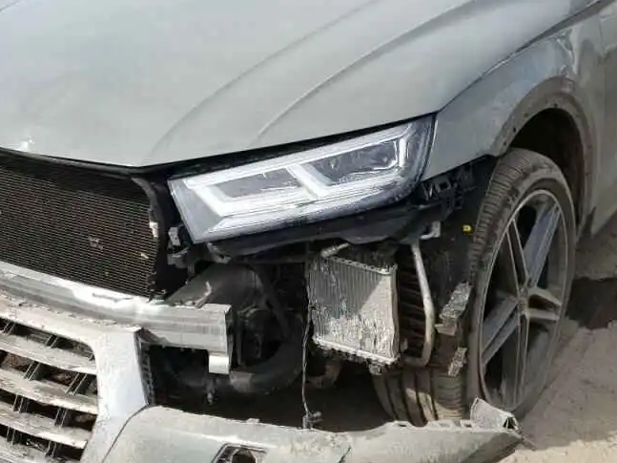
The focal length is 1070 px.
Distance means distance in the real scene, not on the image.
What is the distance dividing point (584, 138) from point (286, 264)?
1195 mm

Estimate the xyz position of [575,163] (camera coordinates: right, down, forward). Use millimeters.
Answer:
(809, -207, 3263)

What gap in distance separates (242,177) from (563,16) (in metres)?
1.23

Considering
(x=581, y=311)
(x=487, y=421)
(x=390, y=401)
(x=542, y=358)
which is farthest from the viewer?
(x=581, y=311)

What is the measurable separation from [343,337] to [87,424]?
1.97ft

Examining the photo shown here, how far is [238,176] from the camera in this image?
2.35m

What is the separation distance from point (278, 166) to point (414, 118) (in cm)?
33

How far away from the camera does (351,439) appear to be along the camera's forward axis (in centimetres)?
216

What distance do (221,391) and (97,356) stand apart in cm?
32

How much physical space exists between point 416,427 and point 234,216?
0.59 m

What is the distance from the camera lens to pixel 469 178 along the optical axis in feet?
8.35

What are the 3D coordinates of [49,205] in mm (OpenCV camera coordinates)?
(-623, -62, 2545)

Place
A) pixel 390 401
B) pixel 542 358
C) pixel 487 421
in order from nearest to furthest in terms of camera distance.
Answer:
pixel 487 421
pixel 390 401
pixel 542 358

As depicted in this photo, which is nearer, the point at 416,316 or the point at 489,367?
the point at 416,316

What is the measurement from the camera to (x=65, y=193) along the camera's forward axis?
2.51 metres

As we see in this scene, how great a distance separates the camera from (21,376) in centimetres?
239

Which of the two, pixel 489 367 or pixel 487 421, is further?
pixel 489 367

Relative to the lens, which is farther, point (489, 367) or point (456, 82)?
point (489, 367)

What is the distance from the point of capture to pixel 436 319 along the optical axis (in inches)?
99.1

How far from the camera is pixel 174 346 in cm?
236

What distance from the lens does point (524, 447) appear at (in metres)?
3.15

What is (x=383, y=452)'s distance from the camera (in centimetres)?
215

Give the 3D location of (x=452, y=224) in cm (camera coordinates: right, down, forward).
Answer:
(34, -2, 256)
